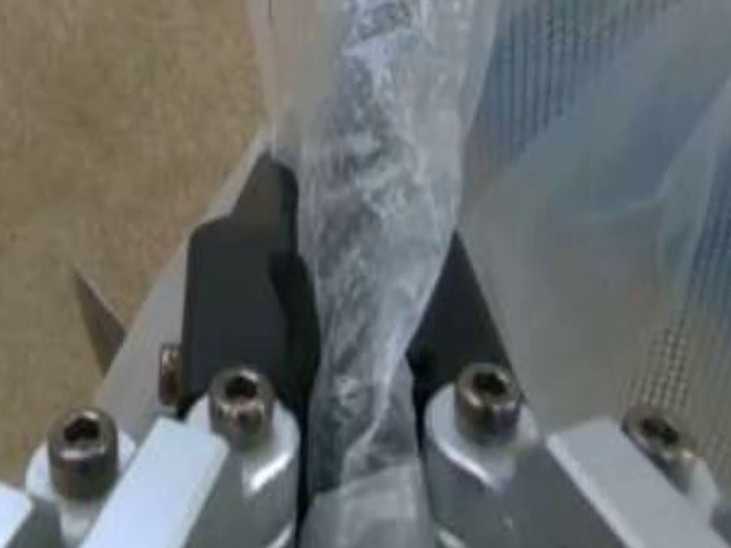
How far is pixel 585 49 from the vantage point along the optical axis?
0.208 metres

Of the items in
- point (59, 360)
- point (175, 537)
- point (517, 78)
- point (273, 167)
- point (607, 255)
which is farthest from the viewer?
point (59, 360)

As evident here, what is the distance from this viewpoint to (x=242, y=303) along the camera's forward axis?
0.345ft

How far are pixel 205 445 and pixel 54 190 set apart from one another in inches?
17.18

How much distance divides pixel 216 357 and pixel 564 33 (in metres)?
0.135

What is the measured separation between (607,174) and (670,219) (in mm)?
23

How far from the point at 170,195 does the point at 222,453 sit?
0.452m

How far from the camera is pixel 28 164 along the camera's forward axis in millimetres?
472

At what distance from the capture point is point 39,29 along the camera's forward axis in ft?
1.646

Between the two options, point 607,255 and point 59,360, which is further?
point 59,360

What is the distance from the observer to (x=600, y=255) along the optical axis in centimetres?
24.7

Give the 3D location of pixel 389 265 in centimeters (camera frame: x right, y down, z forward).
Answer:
(0.3, -0.1, 10.9)

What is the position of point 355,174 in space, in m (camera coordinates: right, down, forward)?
(-0.001, -0.010, 0.110)

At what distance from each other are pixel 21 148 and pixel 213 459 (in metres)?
0.448

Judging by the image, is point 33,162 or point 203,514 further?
point 33,162

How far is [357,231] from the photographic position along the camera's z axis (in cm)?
10.9

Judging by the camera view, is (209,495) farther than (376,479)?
No

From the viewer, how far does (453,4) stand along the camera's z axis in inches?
4.55

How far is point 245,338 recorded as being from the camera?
0.333 feet

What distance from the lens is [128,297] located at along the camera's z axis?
47.9 centimetres

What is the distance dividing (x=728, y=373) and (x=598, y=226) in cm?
5.3

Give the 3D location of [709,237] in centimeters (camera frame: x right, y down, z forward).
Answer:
(9.7, -0.8, 24.3)

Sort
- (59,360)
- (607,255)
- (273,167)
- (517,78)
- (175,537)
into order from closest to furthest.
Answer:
(175,537) < (273,167) < (517,78) < (607,255) < (59,360)
